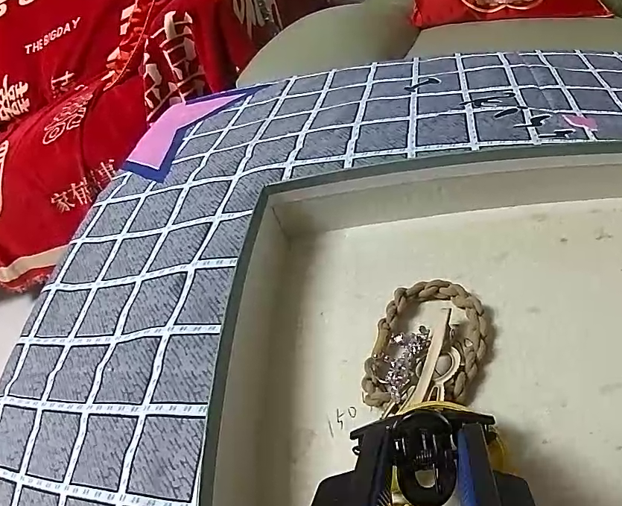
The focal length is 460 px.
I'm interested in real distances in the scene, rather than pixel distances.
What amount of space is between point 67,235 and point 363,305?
1152mm

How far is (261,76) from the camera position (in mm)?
664

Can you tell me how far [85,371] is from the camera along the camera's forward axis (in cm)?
22.2

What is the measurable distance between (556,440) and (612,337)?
0.051 m

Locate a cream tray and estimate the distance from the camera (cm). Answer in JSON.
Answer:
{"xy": [570, 288], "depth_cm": 16.9}

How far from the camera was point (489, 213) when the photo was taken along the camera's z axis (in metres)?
0.215

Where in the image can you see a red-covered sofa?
(48, 58)

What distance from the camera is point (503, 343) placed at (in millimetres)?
160

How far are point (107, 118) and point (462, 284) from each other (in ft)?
3.178

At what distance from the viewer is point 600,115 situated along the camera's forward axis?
0.265 meters

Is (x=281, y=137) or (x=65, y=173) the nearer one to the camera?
(x=281, y=137)

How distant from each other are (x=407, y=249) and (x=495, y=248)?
41 mm

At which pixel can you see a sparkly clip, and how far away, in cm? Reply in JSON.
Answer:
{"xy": [398, 366], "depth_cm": 15.9}

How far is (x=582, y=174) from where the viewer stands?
7.76 inches

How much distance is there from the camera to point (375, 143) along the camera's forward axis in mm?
296

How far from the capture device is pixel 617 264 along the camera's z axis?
171mm

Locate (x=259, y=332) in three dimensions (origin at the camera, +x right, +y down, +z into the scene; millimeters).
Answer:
(-21, 31, 184)

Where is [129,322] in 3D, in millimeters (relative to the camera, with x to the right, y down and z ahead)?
(-103, 34, 241)

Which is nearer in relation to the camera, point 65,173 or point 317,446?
point 317,446
